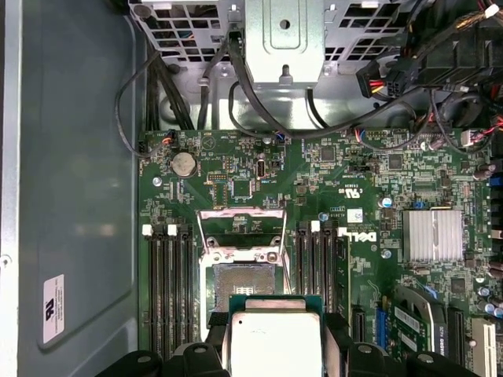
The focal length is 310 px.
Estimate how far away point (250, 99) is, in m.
0.203
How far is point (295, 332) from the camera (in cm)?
13.3
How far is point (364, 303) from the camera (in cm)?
26.3
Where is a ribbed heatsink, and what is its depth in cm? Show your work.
Pixel: (431, 234)
Edge pixels: (403, 237), (462, 235)
Span in the image = √((462 − 403)² + (237 − 235)²) = 59 px
Actual span ≈ 4.7 cm
Depth = focal length × actual span ÷ span in the image = 310 × 4.7 ÷ 59 = 24.7 cm
